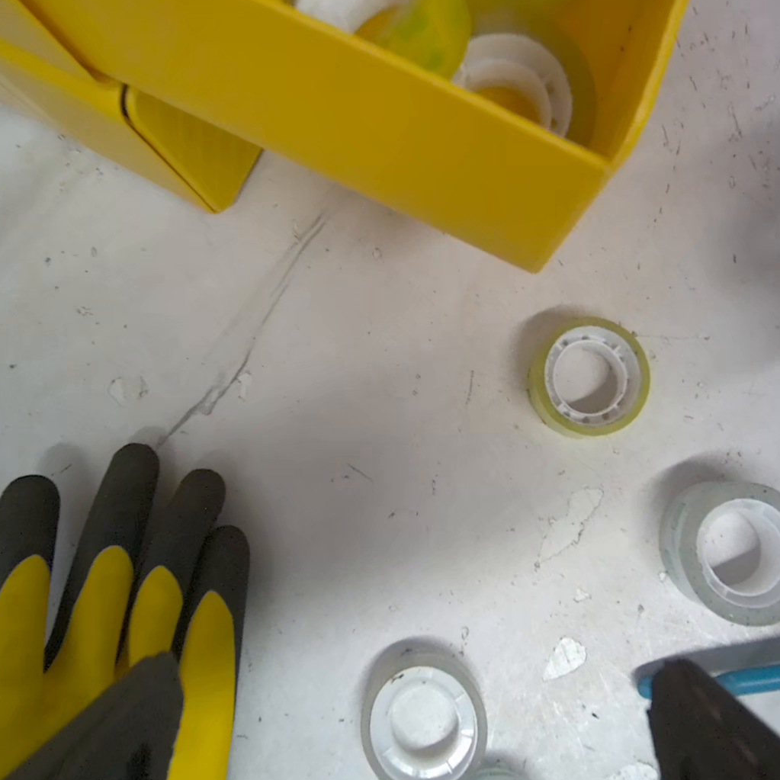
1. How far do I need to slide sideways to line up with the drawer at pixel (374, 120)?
Left: 0.9 centimeters
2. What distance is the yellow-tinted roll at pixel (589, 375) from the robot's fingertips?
14.3 centimeters
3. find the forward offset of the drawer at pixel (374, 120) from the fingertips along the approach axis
5.4 centimeters
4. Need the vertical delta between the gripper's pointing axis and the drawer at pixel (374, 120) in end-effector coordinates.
Up: 8.8 centimeters
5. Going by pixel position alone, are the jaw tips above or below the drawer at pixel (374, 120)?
Below
